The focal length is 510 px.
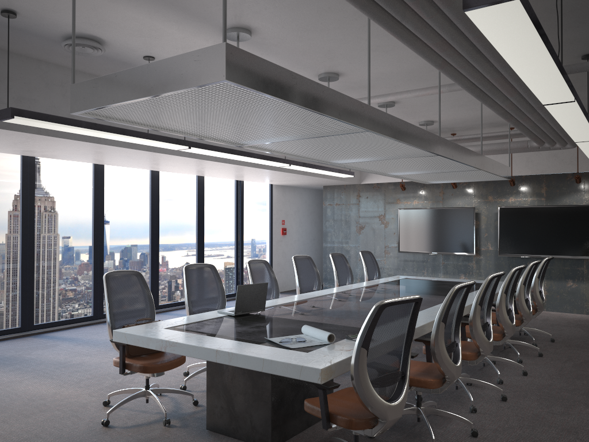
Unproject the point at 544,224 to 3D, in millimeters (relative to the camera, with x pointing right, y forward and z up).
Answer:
(4582, 9352, -58)

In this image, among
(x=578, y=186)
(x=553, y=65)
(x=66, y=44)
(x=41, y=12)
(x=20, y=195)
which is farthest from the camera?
(x=578, y=186)

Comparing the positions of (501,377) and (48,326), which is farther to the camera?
(48,326)

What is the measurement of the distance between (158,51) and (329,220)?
24.4 feet

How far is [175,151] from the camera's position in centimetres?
707

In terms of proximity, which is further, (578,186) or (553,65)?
(578,186)

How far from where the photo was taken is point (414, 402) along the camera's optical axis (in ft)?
14.8

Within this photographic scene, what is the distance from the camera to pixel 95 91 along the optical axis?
10.5 ft

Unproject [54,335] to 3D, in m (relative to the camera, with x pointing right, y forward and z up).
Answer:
(-3.42, 7.27, -1.64)

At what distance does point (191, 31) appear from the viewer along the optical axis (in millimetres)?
4691

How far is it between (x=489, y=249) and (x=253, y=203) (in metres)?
5.04

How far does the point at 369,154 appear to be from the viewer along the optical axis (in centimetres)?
535

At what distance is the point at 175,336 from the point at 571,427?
3.11 meters

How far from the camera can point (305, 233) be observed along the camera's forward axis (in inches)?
517

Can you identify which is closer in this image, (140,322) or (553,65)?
(553,65)

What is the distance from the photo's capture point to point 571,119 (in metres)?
4.27

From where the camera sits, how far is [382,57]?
542cm

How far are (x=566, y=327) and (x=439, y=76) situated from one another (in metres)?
4.90

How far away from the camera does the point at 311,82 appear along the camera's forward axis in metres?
3.24

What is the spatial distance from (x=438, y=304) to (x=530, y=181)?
17.9ft

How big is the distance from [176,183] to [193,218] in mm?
790

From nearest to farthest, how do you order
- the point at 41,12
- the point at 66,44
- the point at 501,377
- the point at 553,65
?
1. the point at 553,65
2. the point at 41,12
3. the point at 66,44
4. the point at 501,377

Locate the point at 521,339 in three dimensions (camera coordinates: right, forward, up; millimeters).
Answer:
(3141, 7042, -1640)
